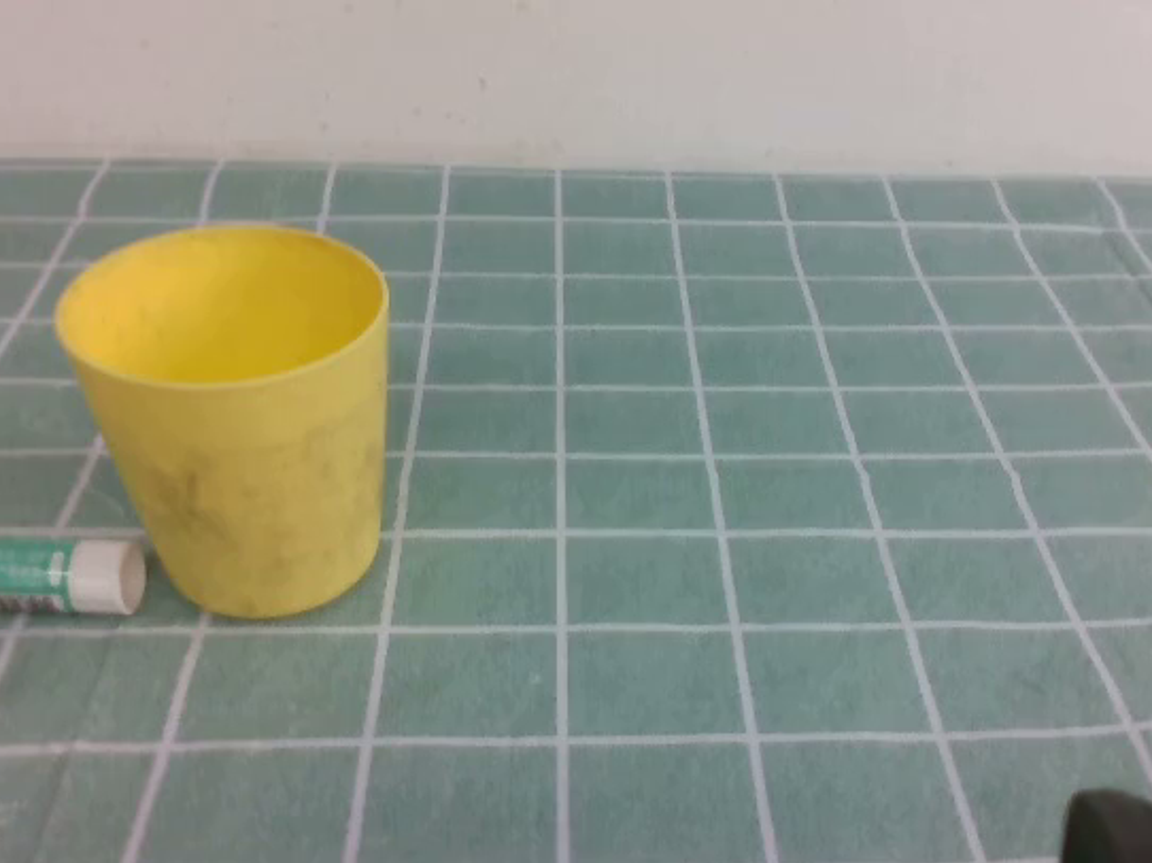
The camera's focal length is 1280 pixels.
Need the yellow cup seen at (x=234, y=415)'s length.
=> Around 4.2 inches, longest side.
